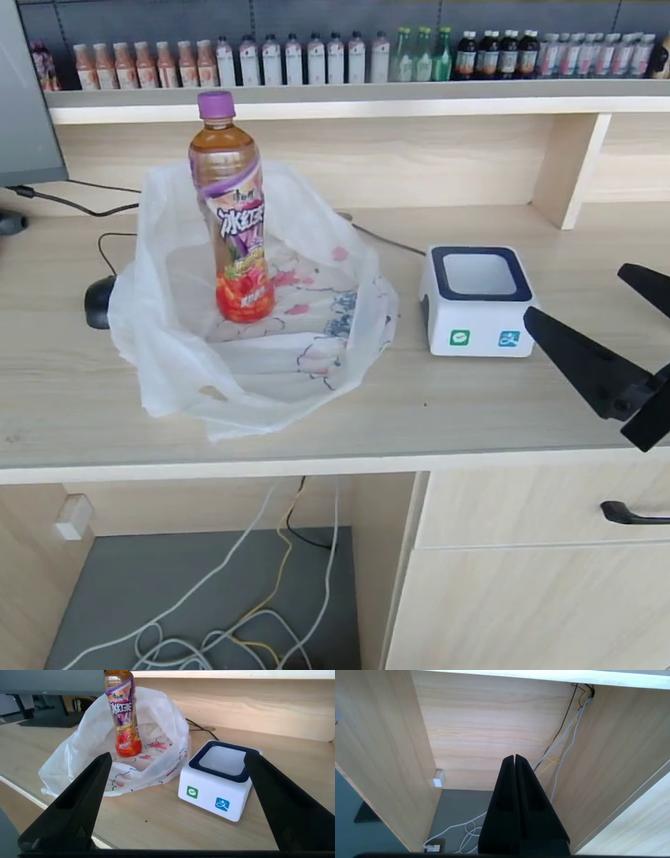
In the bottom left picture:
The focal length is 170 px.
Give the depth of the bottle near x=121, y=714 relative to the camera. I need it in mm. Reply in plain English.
The distance from the camera to the bottle near x=121, y=714 is 365 millimeters.
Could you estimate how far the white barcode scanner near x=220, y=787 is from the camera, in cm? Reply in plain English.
The distance from the camera to the white barcode scanner near x=220, y=787 is 23.7 centimeters.
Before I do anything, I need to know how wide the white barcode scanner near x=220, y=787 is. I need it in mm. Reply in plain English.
The real width of the white barcode scanner near x=220, y=787 is roughly 98 millimeters.
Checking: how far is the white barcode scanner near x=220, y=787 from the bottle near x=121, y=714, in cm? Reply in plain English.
The distance of the white barcode scanner near x=220, y=787 from the bottle near x=121, y=714 is about 25.3 centimeters.
